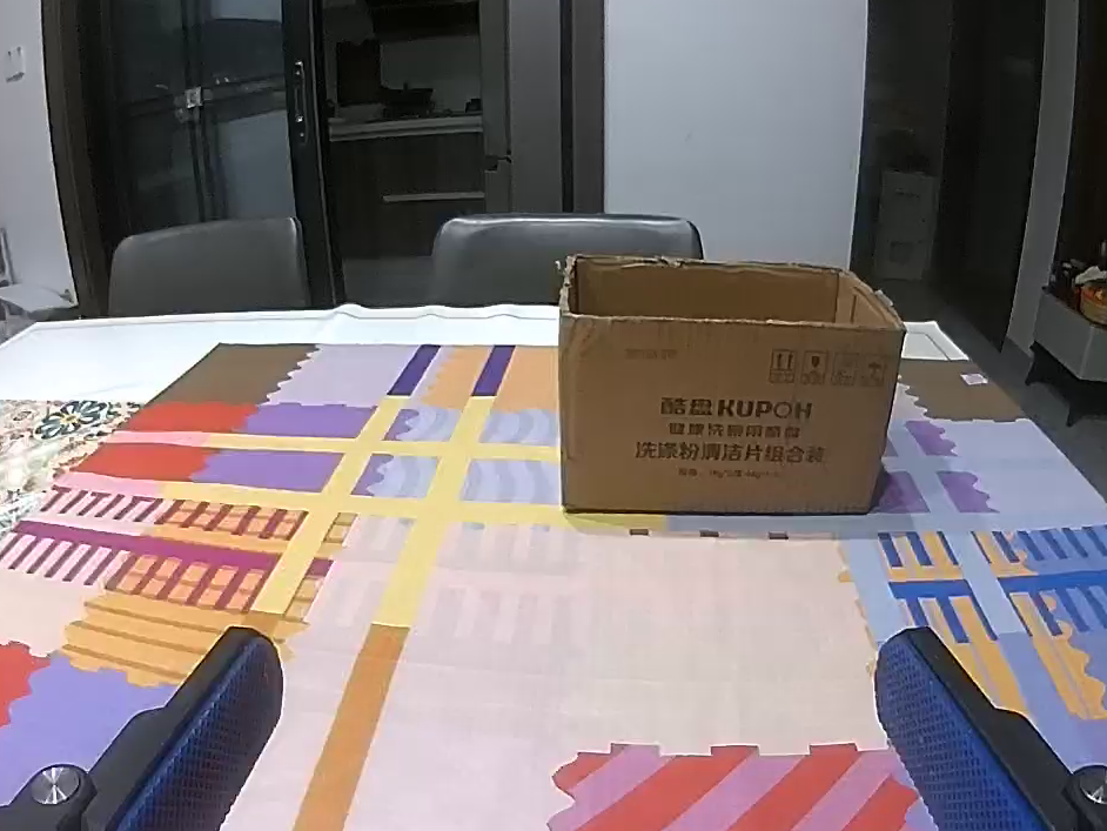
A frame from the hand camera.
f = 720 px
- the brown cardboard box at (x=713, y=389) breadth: 9.0 inches.
